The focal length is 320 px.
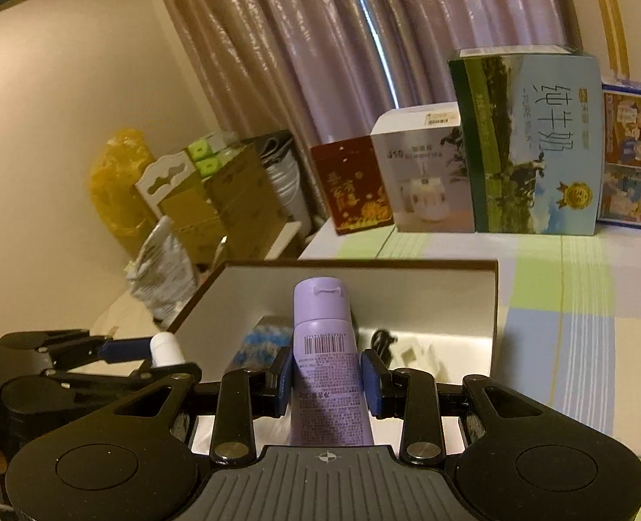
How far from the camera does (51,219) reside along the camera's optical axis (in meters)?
1.081

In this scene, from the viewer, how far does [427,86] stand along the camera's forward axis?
3.776 feet

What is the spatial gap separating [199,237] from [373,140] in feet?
2.855

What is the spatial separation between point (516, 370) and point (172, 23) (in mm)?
2134

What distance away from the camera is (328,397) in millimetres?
118

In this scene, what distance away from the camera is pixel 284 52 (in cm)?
128.3

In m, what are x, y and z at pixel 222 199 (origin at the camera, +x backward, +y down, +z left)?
(-1.105, -0.216, 0.344)

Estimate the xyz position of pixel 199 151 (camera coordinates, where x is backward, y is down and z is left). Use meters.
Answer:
(-1.293, -0.475, 0.522)

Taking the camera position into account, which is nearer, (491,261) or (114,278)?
(491,261)

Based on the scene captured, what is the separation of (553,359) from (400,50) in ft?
4.063

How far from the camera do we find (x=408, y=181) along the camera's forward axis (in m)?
0.475

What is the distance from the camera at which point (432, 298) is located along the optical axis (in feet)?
1.063

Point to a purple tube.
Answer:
(326, 360)

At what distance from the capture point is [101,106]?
120.7cm

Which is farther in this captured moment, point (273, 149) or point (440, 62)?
point (273, 149)

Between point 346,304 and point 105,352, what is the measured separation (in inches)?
7.48

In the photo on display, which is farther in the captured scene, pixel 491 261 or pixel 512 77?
pixel 512 77

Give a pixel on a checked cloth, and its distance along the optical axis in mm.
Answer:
(568, 325), 295 mm

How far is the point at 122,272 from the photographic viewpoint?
143.9cm
